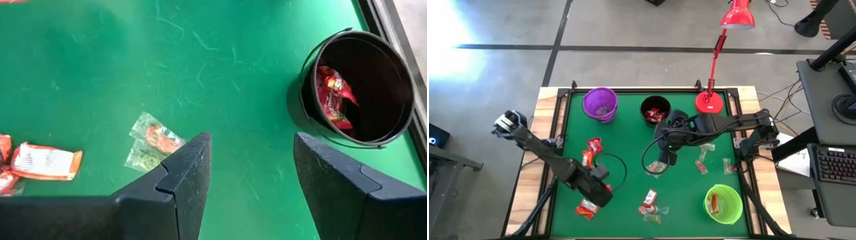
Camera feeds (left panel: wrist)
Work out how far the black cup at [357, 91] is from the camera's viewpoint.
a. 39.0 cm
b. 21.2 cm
a
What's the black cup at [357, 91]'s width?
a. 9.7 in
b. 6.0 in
b
